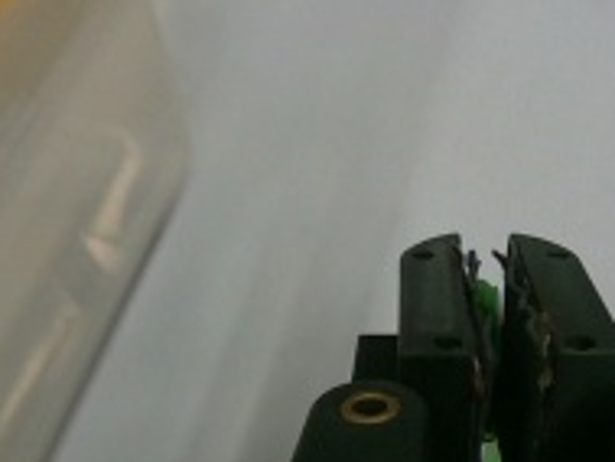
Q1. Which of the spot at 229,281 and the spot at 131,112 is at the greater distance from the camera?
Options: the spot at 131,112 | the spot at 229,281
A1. the spot at 131,112

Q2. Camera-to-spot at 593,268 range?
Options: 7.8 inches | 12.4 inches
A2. 7.8 inches

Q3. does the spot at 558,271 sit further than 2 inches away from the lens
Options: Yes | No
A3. Yes

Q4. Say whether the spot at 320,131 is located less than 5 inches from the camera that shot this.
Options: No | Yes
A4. No

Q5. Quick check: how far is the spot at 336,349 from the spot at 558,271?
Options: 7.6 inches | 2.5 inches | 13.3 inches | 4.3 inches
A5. 4.3 inches

